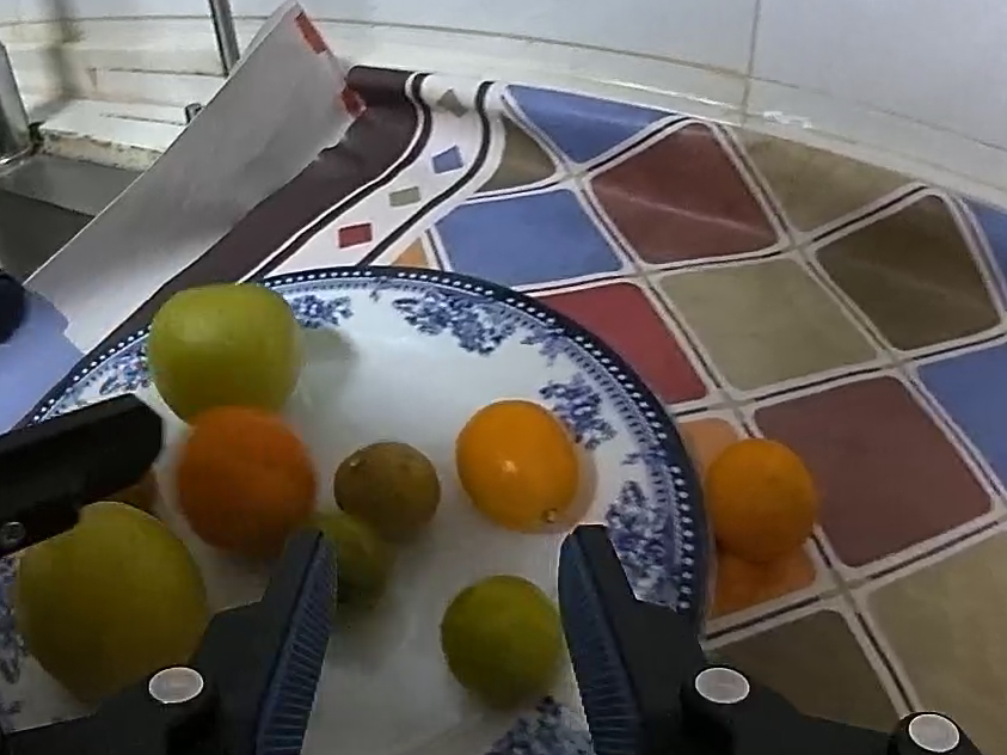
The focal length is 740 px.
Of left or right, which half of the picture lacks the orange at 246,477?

right

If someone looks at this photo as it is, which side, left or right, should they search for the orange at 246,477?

left

